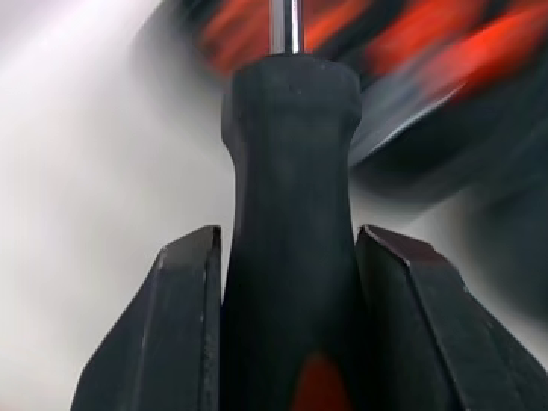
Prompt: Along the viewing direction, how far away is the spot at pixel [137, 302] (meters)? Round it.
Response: 0.07

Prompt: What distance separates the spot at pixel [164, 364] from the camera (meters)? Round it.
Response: 0.06

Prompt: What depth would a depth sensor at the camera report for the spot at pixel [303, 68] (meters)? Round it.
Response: 0.10

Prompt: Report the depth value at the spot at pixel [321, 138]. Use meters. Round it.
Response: 0.09

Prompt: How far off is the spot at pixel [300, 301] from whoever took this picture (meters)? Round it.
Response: 0.08

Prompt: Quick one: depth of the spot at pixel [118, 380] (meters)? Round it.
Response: 0.06

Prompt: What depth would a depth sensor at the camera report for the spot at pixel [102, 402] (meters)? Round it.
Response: 0.06

